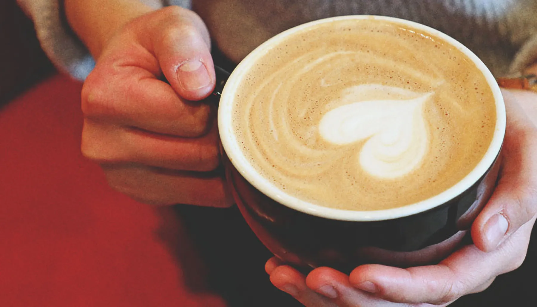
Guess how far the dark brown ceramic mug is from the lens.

7.8 inches

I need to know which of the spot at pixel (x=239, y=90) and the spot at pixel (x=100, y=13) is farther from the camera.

the spot at pixel (x=100, y=13)

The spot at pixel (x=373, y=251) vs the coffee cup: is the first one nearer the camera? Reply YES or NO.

YES

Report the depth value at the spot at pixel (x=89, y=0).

14.4 inches

